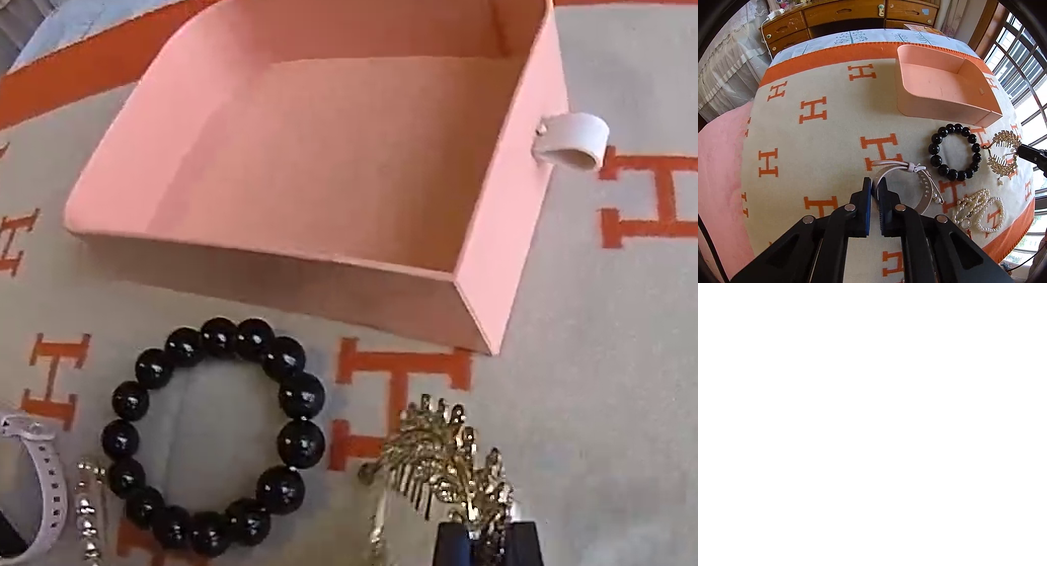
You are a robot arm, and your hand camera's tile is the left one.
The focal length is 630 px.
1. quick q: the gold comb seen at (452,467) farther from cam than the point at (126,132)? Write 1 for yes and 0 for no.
0
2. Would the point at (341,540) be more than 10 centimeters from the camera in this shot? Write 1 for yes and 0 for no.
1
